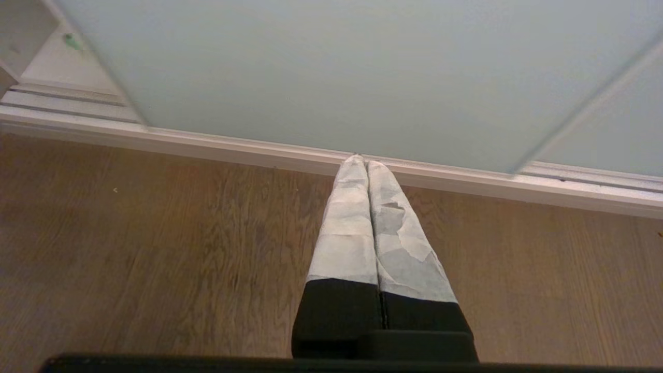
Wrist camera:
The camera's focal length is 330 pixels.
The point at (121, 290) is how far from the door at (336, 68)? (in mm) About 579 millimeters
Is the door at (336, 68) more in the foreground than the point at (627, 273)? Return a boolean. True
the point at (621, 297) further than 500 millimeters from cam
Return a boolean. True
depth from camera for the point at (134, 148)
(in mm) About 774 millimeters
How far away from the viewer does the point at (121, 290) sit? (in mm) About 643 millimeters
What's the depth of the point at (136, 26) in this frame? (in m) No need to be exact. About 0.48 meters
